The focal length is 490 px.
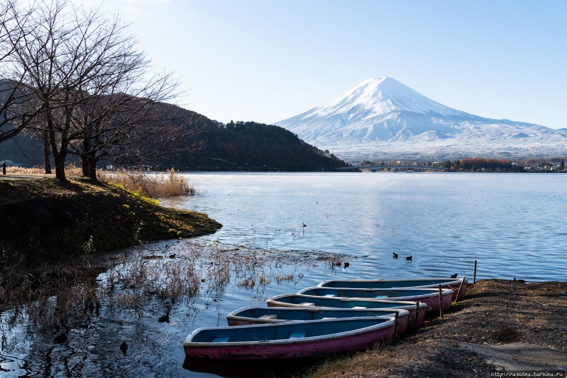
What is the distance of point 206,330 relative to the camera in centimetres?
884

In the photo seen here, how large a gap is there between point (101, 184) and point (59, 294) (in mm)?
11442

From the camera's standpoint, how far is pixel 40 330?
32.0ft

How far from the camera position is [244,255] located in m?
17.8

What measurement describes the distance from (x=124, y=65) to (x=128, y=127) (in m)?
2.59

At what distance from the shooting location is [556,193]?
6156cm

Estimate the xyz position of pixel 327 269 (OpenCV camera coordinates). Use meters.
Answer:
(1.47, 2.69, 16.25)

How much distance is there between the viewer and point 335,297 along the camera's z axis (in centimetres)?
1128

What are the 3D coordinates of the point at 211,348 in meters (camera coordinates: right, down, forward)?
(-1.25, 2.75, 8.41)

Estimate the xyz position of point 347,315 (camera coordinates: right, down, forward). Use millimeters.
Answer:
(1282, 2533, 9789)

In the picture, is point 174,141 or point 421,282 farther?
point 174,141

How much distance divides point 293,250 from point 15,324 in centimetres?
1124

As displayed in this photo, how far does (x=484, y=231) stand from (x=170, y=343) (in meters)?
21.9

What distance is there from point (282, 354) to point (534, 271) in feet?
40.1

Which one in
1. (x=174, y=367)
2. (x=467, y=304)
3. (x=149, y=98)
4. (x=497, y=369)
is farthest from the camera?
(x=149, y=98)

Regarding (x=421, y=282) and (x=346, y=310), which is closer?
(x=346, y=310)

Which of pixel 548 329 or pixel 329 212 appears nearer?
pixel 548 329

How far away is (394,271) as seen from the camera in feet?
53.8

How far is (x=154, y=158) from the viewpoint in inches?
888

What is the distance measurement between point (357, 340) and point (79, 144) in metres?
18.3

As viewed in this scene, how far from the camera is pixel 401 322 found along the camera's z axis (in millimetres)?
9289

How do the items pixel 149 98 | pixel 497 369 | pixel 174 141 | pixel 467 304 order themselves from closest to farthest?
pixel 497 369 → pixel 467 304 → pixel 149 98 → pixel 174 141

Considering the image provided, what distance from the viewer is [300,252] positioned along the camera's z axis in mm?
19156
